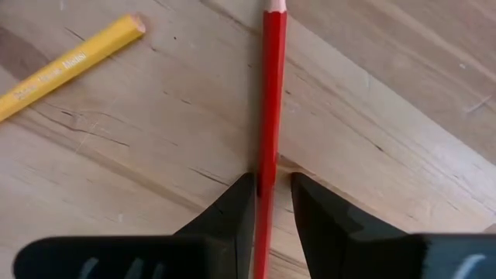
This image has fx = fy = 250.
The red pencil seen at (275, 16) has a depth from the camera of 7.9 cm.
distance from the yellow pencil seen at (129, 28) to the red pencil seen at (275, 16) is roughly 4.9 cm
